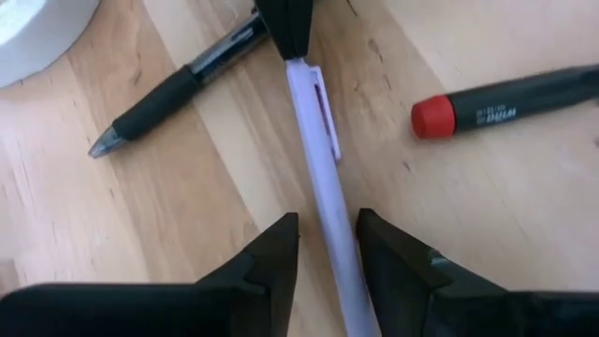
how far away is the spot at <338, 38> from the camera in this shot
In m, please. 0.108 metres.
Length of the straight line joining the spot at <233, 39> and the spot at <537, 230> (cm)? 11.9 centimetres.
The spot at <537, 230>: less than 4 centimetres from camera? No.
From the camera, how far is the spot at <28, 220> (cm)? 11.8 centimetres.
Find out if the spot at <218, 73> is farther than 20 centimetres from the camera No.
